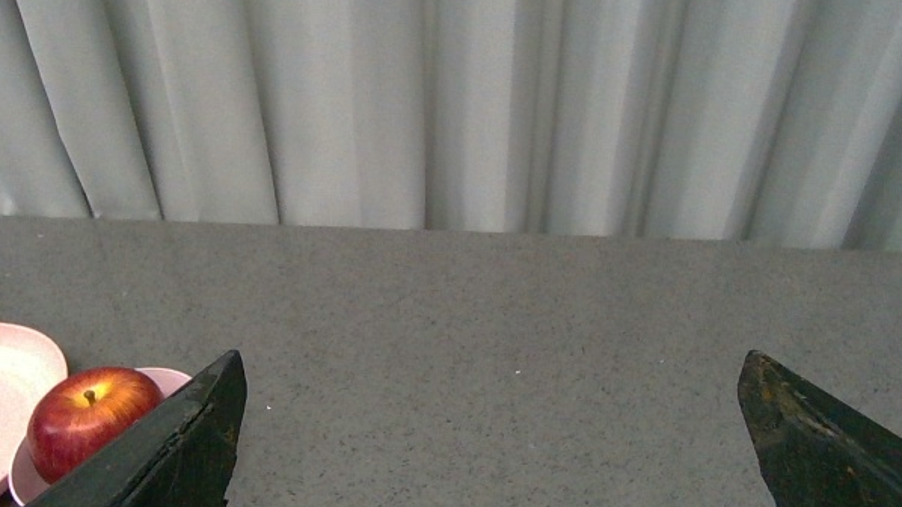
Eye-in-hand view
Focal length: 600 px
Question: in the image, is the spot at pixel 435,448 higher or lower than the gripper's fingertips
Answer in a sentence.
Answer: The spot at pixel 435,448 is lower in the image.

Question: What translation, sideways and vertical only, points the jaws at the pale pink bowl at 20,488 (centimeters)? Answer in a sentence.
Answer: To center the pale pink bowl at 20,488 on the tool axis, the gripper moves 26.6 cm left and 25.5 cm down.

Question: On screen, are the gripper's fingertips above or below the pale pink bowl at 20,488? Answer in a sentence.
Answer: In the photo, the gripper's fingertips are above the pale pink bowl at 20,488.

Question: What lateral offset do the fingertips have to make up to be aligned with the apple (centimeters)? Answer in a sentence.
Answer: For the fingers to line up with the apple, the hand should shift 21.4 cm left.

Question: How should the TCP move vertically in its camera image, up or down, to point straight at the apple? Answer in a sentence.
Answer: Aiming the end effector at the apple requires, in the camera image, a move down.

